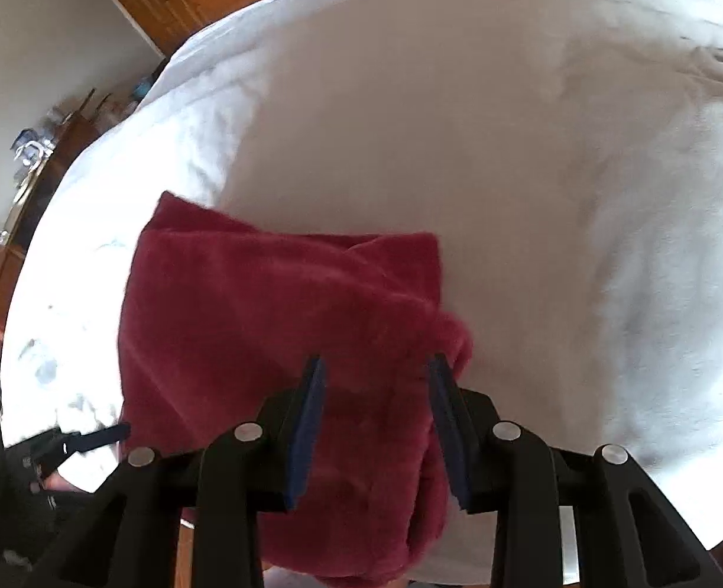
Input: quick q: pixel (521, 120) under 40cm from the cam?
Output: Yes
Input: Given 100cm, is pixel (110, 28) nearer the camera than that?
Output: No
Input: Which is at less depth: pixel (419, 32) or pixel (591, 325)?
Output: pixel (591, 325)
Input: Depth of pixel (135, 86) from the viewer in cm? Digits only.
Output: 255.0
